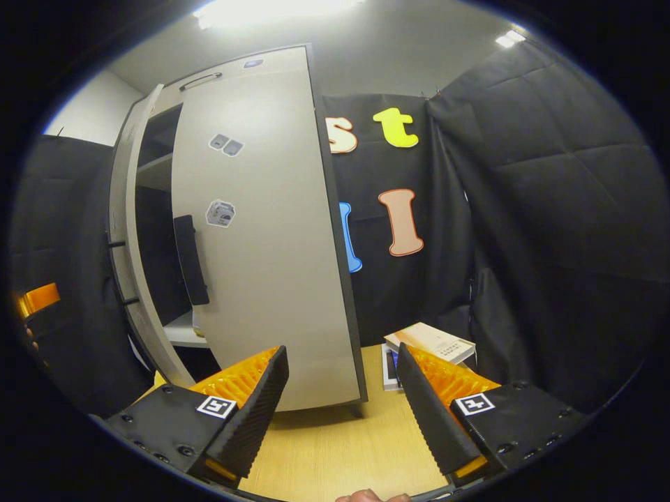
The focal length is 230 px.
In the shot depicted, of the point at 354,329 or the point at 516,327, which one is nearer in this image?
the point at 354,329

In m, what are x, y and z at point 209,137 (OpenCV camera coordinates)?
(-0.188, -0.191, 0.253)

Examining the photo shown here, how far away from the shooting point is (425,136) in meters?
0.89

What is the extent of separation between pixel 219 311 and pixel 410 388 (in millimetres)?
278

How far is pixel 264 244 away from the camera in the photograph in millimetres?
288

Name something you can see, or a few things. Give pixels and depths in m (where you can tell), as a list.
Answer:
- wooden floor [340,446]
- white shelf [179,331]: 0.406 m

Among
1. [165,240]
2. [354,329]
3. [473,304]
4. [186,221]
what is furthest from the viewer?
[473,304]

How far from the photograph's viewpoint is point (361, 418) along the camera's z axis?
398 millimetres

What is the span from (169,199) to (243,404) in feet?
2.38

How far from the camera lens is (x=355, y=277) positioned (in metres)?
0.81

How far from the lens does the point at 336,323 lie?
0.32m

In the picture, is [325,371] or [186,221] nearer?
[186,221]

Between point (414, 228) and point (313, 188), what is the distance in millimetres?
668

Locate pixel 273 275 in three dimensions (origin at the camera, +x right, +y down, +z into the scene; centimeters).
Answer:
(-8.4, 3.7, 29.4)

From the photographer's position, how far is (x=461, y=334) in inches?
33.28

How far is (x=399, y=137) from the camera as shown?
2.880ft

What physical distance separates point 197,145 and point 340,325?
0.38 meters

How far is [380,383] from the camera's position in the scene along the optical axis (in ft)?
1.78
